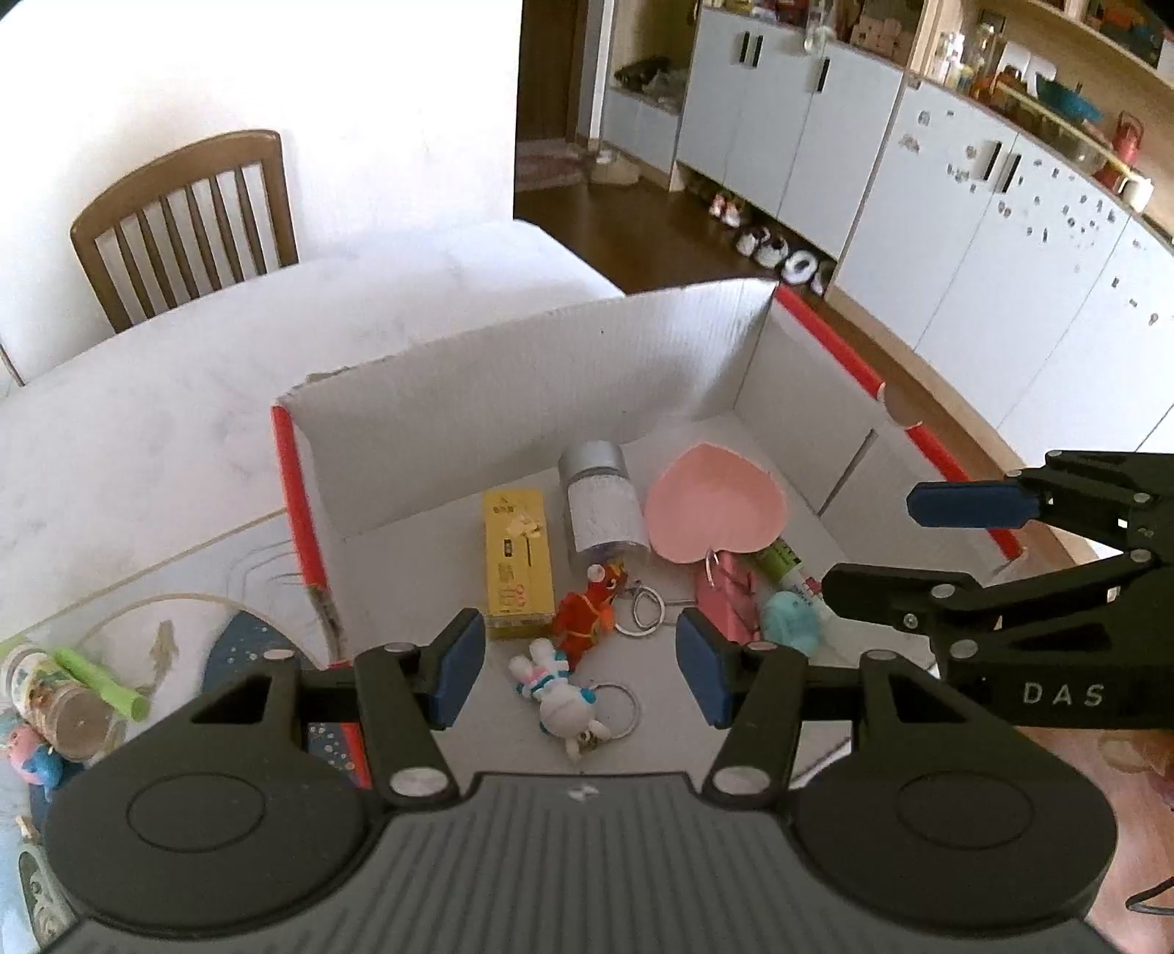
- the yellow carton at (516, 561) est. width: 30mm.
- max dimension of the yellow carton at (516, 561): 75mm.
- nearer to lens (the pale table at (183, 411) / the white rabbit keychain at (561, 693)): The white rabbit keychain.
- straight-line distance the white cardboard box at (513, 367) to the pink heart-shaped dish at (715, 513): 128mm.
